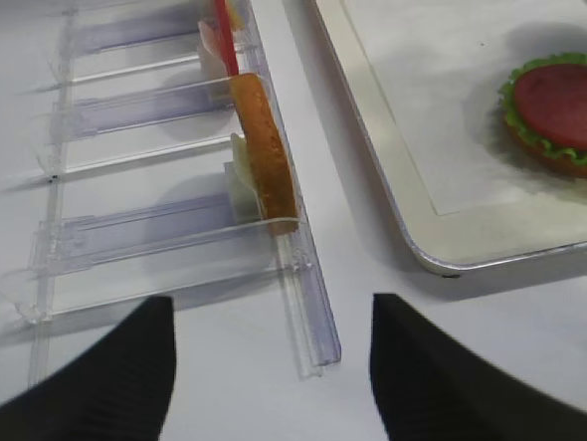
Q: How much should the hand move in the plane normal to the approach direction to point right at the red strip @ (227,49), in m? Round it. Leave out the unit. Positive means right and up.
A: (-0.03, 0.05)
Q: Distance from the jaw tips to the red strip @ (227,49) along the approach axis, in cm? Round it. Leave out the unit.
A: 29
